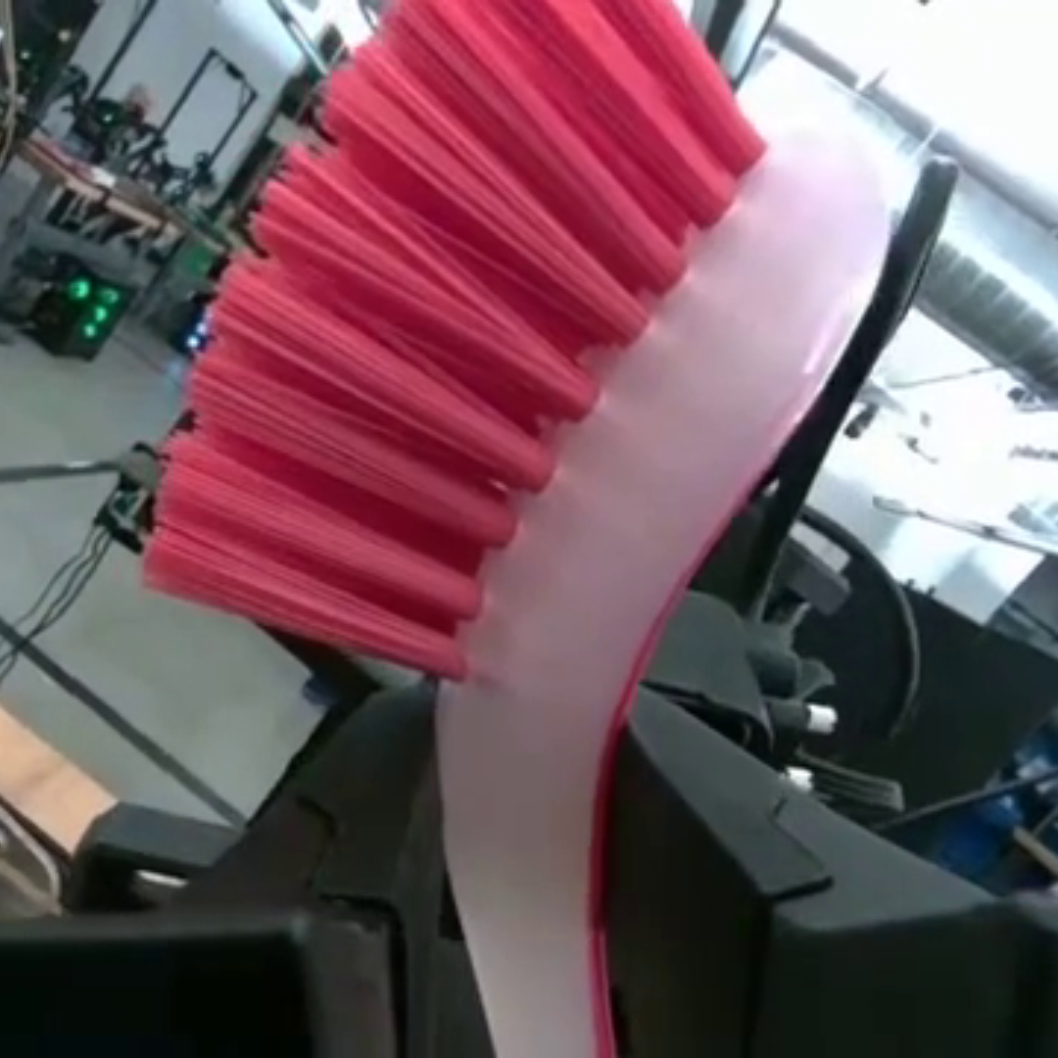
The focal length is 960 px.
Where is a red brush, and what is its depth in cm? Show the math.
Location: (509, 377)
Edges: (193, 394), (693, 565)
Span in pixels = sqrt((693 - 193)^2 + (565 - 394)^2) = 528 px
True span: about 4.1 cm
Depth = focal length * true span / span in pixels = 960 * 4.1 / 528 = 7.5 cm
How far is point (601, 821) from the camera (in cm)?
8.6
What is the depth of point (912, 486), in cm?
488.0
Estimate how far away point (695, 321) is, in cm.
7.3
